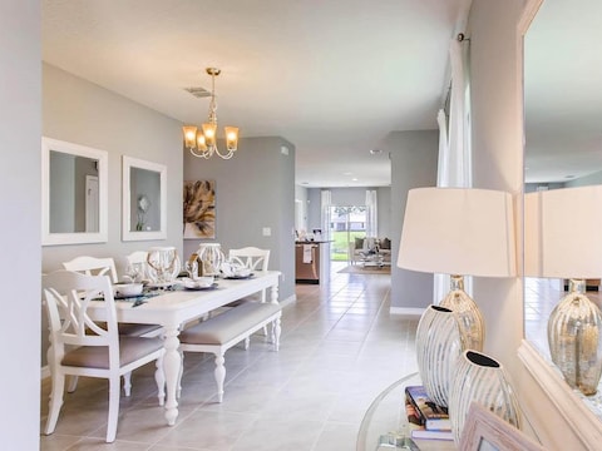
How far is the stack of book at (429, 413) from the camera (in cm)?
117.1
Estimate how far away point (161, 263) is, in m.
3.15
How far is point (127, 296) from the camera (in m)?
2.71
